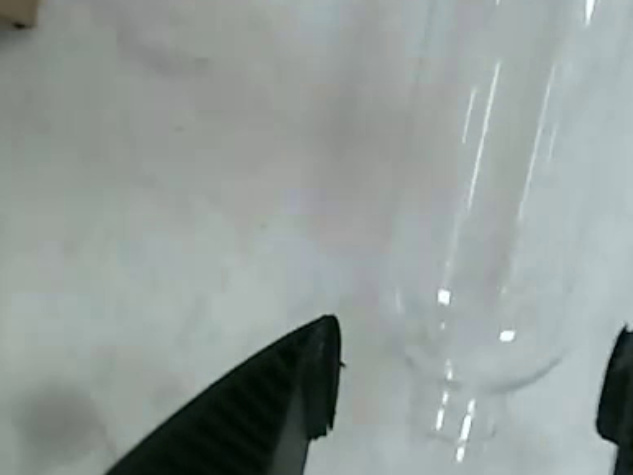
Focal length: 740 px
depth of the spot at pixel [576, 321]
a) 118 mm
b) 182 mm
b)
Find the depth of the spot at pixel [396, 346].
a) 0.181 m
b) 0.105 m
a)
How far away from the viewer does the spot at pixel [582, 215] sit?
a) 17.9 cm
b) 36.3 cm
a)
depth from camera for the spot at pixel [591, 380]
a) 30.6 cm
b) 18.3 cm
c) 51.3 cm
b)
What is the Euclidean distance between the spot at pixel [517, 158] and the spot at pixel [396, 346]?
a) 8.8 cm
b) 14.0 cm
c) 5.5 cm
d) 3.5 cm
c)
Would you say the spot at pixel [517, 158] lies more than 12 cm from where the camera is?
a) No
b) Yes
b)
